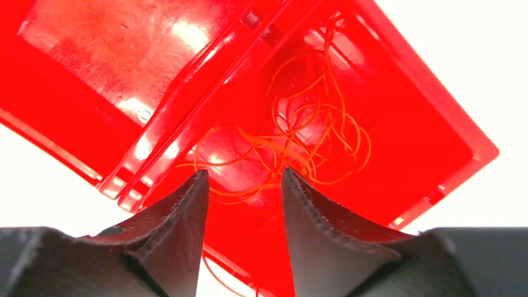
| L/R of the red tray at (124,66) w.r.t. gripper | left |
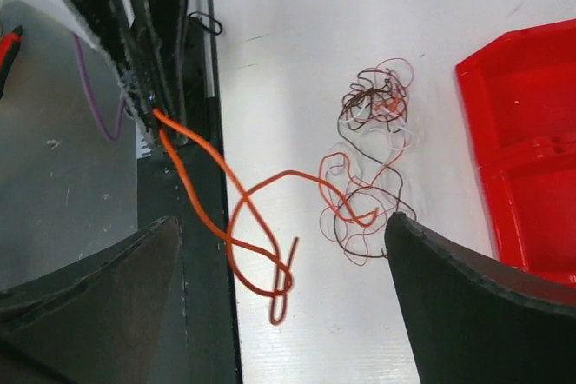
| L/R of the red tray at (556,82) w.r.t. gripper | right |
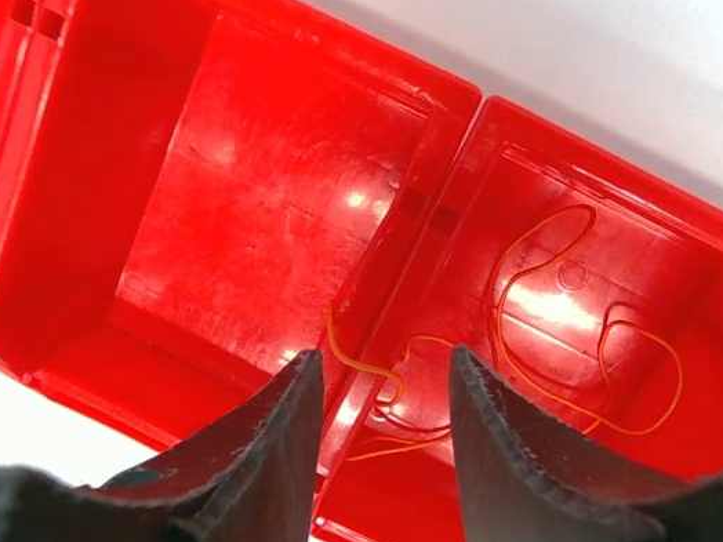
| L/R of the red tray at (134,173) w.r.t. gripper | left |
